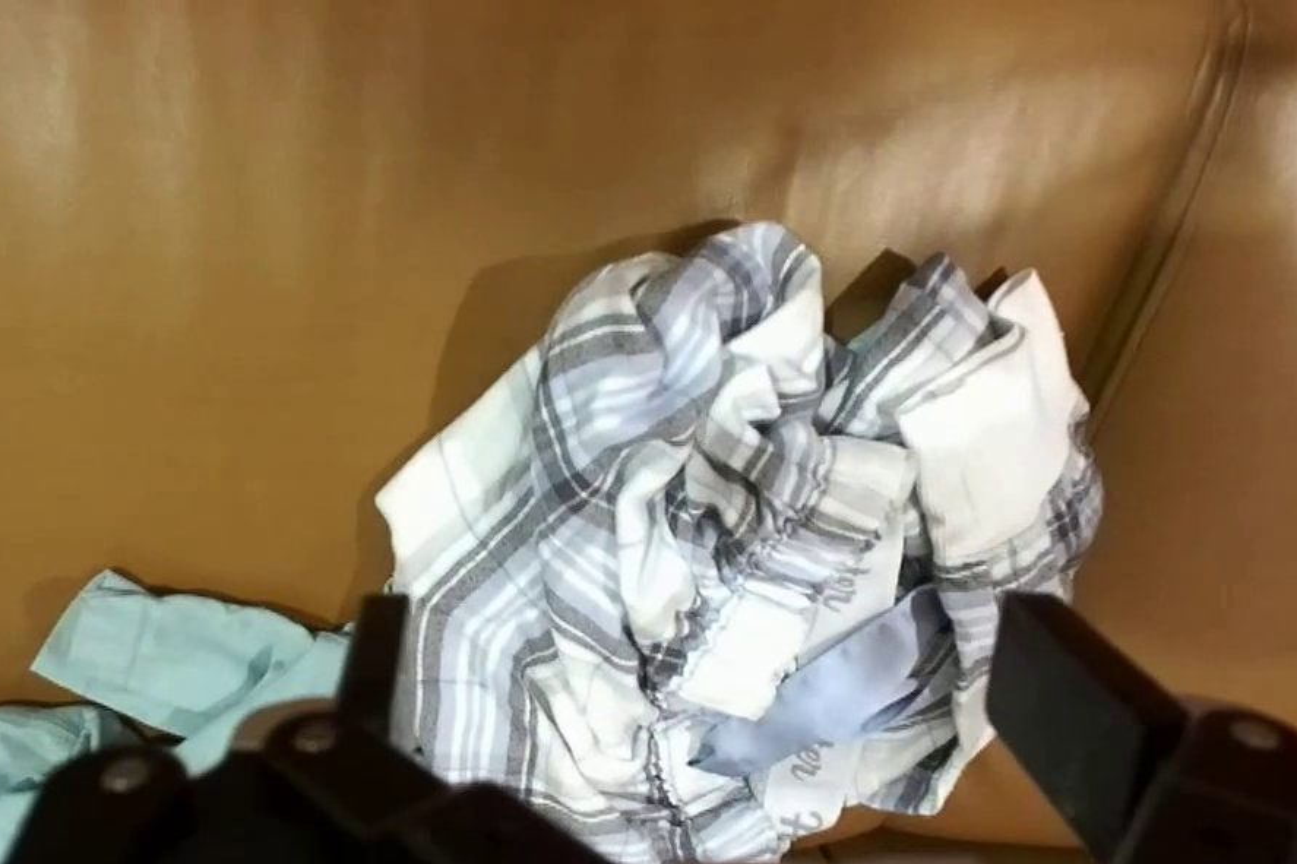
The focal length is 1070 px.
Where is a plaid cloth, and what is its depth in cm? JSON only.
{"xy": [718, 472], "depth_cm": 38.4}
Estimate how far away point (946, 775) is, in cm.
47.6
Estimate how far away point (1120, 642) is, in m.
0.584
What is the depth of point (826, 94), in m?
0.399
